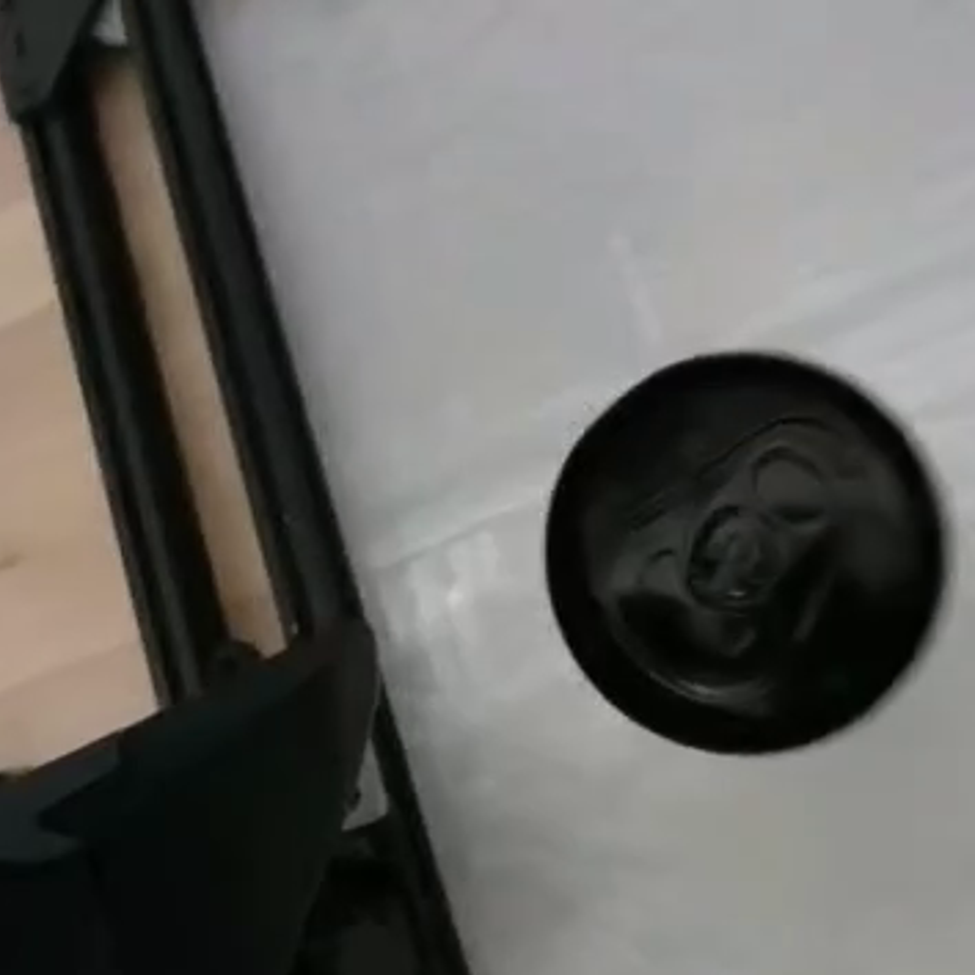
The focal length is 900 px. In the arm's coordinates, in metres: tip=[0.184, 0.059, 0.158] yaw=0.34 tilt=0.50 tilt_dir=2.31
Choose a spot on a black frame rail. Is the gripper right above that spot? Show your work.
Black frame rail: at (125, 356)
Going straight down, the gripper lands at: (765, 621)
Offset right in the image ≈ -0.230 m
Offset up in the image ≈ 0.097 m
Image right, in the arm's axes = (cos(yaw), sin(yaw)) = (cos(0.34), sin(0.34)) = (0.943, 0.333)
Image up, in the arm's axes = (-sin(yaw), cos(yaw)) = (-0.333, 0.943)
Move = offset right × image right + offset up × image up = -0.230 × (0.943, 0.333) + 0.097 × (-0.333, 0.943) = (-0.249, 0.015) m
Target = tip + move = (0.184, 0.059) + (-0.249, 0.015) = (-0.065, 0.074) m
Length of the move = √((-0.249)² + 0.015²) = 0.249 m
Lined up (within 0.02 m)? 0.249 ≥ 0.02, so no
